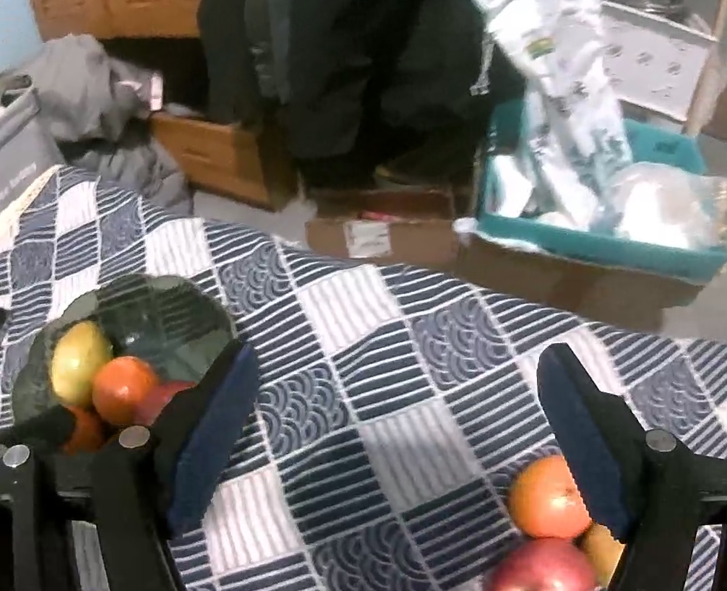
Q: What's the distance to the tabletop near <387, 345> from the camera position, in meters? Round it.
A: About 0.37 m.
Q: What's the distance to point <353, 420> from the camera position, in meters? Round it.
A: About 0.33 m.
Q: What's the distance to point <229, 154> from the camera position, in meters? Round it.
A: About 0.90 m.
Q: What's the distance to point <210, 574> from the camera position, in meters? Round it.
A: About 0.27 m.
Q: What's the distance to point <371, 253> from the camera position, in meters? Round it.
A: About 0.80 m.
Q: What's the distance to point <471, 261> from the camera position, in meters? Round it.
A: About 0.58 m.
